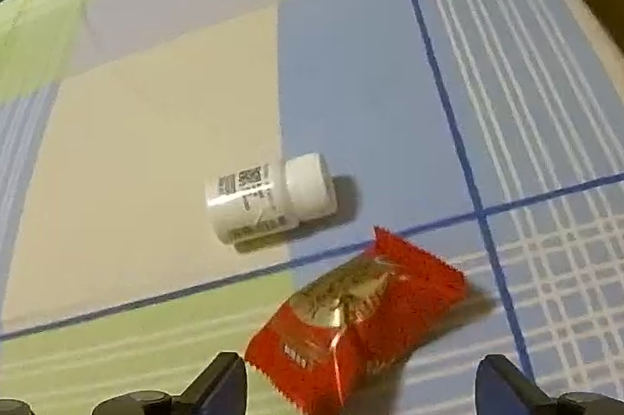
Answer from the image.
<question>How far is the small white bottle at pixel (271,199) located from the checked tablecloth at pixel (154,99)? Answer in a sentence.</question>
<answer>A string stretched from the small white bottle at pixel (271,199) to the checked tablecloth at pixel (154,99) would measure 13.1 cm.</answer>
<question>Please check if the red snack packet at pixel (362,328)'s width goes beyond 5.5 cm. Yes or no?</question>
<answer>no</answer>
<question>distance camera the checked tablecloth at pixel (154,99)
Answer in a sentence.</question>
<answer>From the viewpoint of this photo, the checked tablecloth at pixel (154,99) is 33.2 cm away.</answer>
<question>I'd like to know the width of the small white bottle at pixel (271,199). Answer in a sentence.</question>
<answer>Edge to edge, the small white bottle at pixel (271,199) spans 2.6 cm.</answer>
